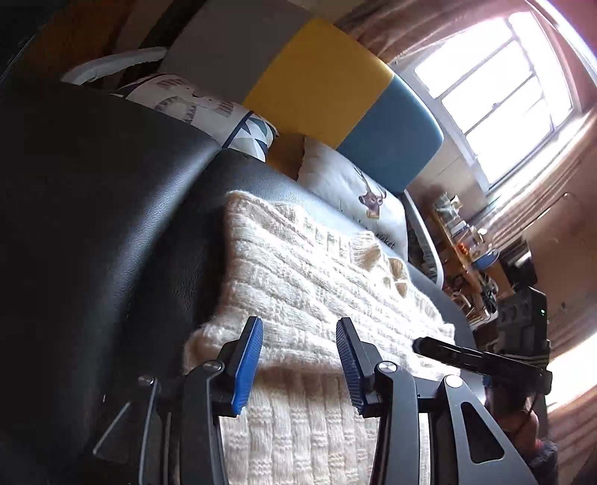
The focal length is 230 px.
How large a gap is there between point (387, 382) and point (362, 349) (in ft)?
0.074

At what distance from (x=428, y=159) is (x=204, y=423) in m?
1.155

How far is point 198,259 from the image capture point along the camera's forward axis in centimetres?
17.1

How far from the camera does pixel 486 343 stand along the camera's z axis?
184.1 centimetres

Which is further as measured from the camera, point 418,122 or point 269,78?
point 418,122

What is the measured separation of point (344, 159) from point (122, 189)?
73.8cm

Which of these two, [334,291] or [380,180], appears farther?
[380,180]

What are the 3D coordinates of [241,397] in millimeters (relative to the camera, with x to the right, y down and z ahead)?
(-21, 50, 72)

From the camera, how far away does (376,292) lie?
0.230 m

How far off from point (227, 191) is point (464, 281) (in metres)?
1.640

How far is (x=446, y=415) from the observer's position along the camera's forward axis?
5.0 centimetres

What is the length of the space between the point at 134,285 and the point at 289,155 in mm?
767

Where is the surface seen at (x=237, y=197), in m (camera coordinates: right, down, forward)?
(-0.052, -0.054, 0.188)

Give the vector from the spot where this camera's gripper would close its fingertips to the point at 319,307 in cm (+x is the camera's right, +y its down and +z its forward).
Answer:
(1.6, 0.0, 3.9)

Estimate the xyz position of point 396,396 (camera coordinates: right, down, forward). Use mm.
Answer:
(31, 43, 59)

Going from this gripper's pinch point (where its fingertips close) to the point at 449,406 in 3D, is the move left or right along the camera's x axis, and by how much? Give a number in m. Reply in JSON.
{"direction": "right", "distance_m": 0.049}

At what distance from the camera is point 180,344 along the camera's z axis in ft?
0.422

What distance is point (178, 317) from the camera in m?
0.138

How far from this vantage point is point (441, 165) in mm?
1130

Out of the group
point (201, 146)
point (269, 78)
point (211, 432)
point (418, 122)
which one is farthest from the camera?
point (418, 122)

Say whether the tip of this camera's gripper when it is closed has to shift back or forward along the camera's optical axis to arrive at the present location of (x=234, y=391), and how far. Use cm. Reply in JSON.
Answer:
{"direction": "back", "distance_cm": 6.1}

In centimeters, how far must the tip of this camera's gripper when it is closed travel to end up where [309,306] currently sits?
3.5

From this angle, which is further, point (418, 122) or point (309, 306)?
point (418, 122)

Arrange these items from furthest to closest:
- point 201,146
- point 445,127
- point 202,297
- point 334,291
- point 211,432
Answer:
point 445,127 > point 201,146 > point 334,291 > point 202,297 > point 211,432

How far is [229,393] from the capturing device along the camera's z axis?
0.222 ft

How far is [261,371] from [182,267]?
0.097 m

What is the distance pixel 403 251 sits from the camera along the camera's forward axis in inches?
33.17
